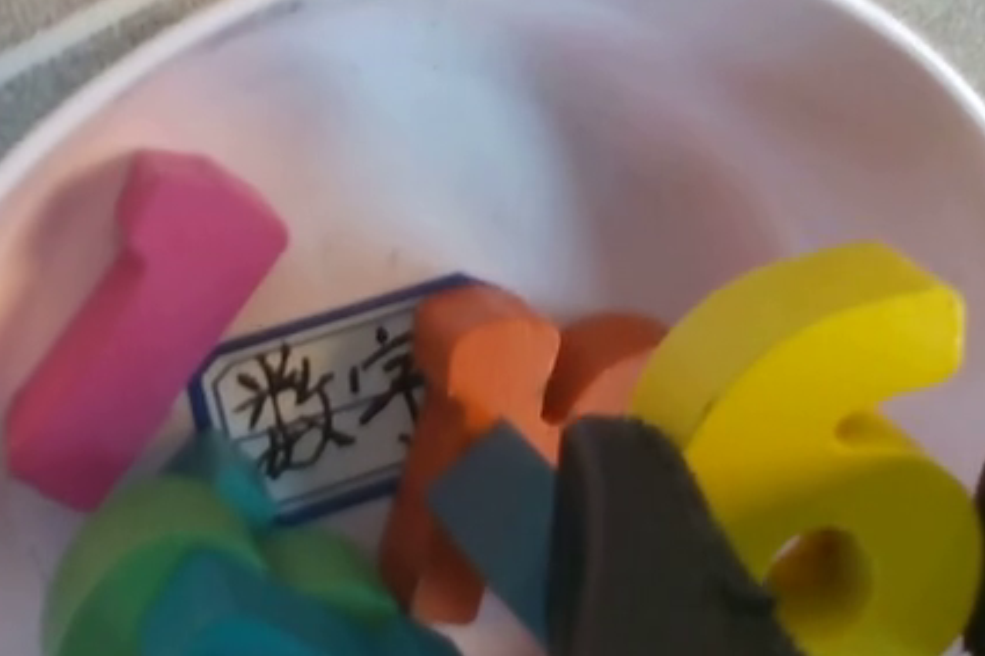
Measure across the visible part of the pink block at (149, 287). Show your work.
Physical size ≈ 3.8 cm
Edges: (17, 478), (228, 174)
Size in pixels = √((228 − 17)² + (478 − 174)²) = 370 px
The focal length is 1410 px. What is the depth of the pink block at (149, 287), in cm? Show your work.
Depth = focal length × physical size / size in pixels = 1410 × 3.8 / 370 = 14.5 cm
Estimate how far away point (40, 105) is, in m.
0.148
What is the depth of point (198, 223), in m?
0.141
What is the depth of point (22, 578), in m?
0.154
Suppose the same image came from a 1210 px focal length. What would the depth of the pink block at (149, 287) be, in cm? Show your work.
Depth = focal length × physical size / size in pixels = 1210 × 3.8 / 370 = 12.4 cm
